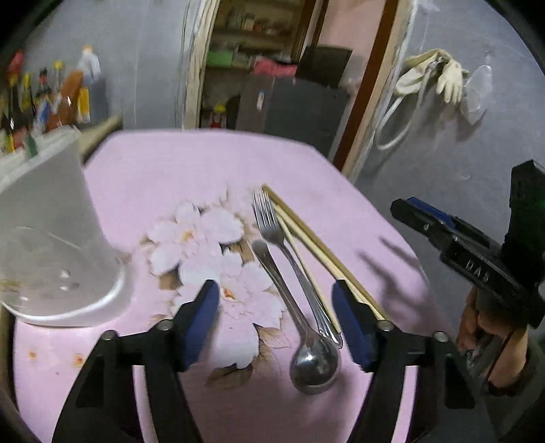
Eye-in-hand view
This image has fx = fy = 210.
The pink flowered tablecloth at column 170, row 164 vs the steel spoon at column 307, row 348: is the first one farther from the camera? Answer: yes
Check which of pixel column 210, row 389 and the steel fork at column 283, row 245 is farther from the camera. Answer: the steel fork at column 283, row 245
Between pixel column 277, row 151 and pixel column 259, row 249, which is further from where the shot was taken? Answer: pixel column 277, row 151
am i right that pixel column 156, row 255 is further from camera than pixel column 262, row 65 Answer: no
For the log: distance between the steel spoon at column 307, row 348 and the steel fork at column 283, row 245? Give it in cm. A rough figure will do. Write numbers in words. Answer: eleven centimetres
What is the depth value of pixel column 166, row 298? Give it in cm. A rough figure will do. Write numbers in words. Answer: fourteen centimetres
